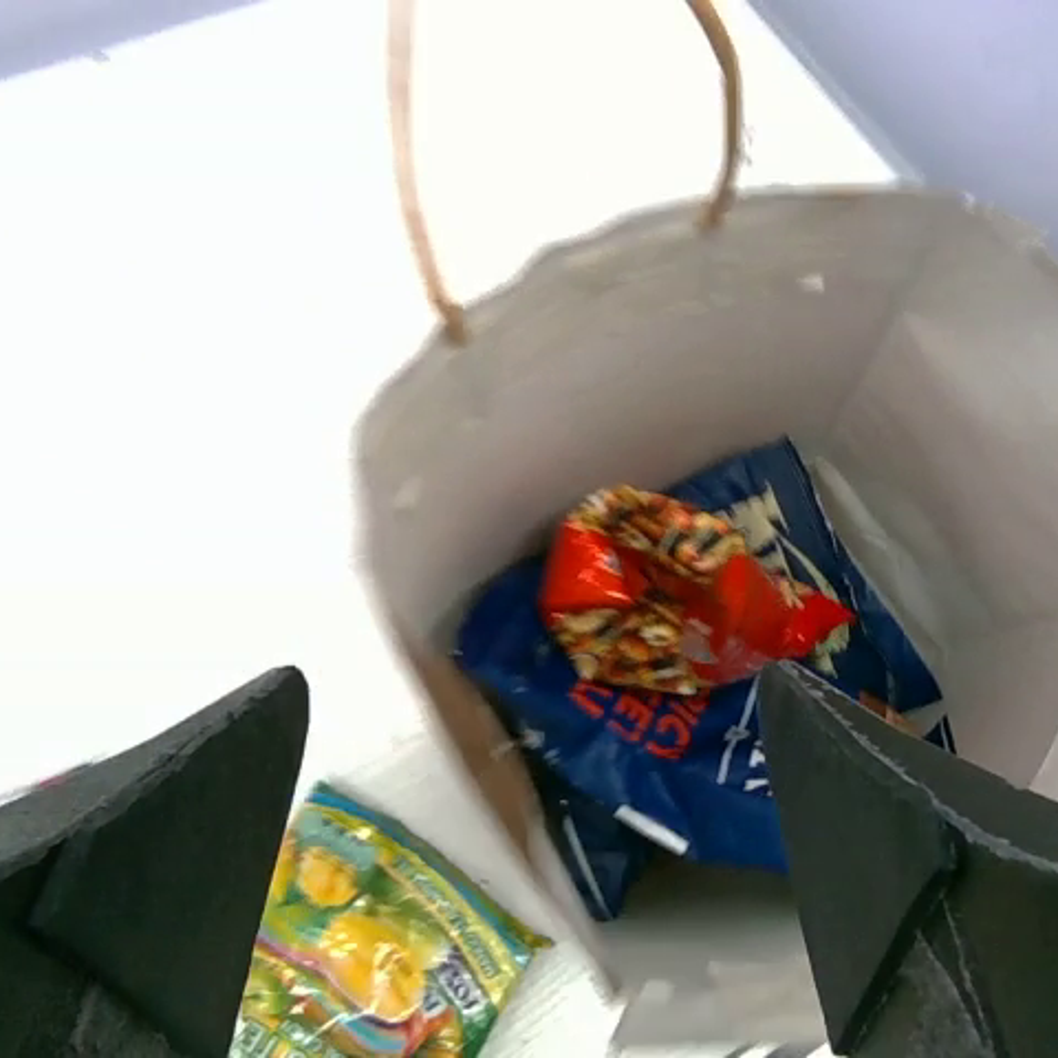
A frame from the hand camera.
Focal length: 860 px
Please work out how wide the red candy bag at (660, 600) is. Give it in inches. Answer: 2.6
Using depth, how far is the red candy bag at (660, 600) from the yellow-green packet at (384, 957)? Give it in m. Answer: 0.211
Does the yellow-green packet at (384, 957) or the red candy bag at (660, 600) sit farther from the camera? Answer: yellow-green packet
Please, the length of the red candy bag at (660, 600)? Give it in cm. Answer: 11.1
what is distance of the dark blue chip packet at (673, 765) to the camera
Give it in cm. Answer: 29.7
